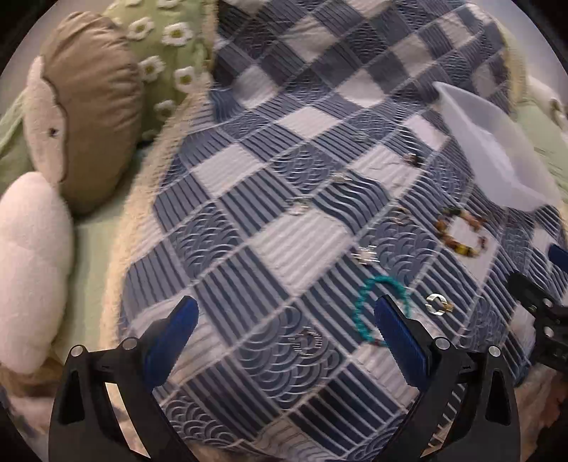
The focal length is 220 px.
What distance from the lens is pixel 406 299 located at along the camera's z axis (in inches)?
6.66

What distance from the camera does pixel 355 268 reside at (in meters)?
0.189

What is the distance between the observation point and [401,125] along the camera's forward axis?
288 mm

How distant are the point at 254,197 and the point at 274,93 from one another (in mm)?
252

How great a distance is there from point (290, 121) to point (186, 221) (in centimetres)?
22.0

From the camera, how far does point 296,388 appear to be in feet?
0.480

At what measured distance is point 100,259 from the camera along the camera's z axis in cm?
22.3

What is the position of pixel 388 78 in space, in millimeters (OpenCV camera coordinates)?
(202, -304, 302)

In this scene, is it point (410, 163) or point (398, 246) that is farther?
point (410, 163)

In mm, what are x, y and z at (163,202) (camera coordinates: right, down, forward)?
(-154, -44, 251)

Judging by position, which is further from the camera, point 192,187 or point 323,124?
point 323,124

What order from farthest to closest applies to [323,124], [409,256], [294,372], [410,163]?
[323,124] → [410,163] → [409,256] → [294,372]

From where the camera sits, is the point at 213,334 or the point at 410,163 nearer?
the point at 213,334

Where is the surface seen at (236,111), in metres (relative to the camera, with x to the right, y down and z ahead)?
(-0.085, -0.227, 0.344)

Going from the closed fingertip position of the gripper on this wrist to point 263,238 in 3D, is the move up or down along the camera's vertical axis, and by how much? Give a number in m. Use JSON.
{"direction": "up", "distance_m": 0.032}

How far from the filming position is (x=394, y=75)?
0.294 metres

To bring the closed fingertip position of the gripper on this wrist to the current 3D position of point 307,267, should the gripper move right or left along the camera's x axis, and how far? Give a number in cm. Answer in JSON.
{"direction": "right", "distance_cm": 2.2}

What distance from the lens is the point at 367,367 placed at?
0.148 metres

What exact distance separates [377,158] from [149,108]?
1.196ft

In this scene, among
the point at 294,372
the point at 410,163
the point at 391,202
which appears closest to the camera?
the point at 294,372

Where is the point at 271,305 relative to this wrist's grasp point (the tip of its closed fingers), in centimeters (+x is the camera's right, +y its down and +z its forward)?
(-1.0, 2.4, 5.1)

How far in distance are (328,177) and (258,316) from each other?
0.553 feet

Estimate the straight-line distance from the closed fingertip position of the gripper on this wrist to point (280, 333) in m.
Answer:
0.060

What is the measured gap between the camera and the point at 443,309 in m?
0.158

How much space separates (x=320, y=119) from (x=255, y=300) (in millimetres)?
281

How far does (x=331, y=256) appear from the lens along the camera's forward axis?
0.197 metres

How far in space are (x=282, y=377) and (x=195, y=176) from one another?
0.253m
